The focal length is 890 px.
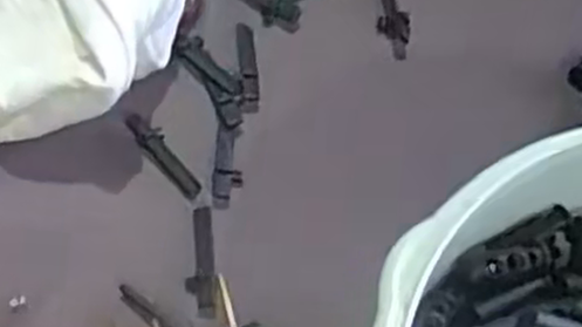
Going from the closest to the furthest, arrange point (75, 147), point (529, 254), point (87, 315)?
point (529, 254) < point (87, 315) < point (75, 147)

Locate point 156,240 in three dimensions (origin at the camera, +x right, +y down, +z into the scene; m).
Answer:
(-0.044, 0.025, 0.289)

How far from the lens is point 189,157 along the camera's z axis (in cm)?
30.6

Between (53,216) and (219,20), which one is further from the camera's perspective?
(219,20)

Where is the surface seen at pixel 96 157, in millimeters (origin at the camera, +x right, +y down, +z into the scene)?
(-67, -2, 304)

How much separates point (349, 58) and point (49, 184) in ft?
0.390

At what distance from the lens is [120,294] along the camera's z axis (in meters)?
0.279

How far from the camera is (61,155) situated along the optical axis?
0.305m

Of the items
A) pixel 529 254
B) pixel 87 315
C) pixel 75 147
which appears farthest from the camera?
pixel 75 147

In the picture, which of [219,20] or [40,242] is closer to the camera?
[40,242]

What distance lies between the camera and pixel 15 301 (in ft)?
0.904

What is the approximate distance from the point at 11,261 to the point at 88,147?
48 mm

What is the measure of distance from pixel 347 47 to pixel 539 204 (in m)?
0.112

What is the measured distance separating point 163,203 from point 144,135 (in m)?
0.026

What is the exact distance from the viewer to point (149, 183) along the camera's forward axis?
301 mm

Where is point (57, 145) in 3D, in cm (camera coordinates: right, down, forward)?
(-8.1, -0.6, 30.6)

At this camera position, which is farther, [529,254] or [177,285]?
[177,285]

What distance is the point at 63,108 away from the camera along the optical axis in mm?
283

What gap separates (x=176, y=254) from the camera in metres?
0.287

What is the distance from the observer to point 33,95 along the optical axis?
0.279 m

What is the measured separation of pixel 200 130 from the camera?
1.015ft
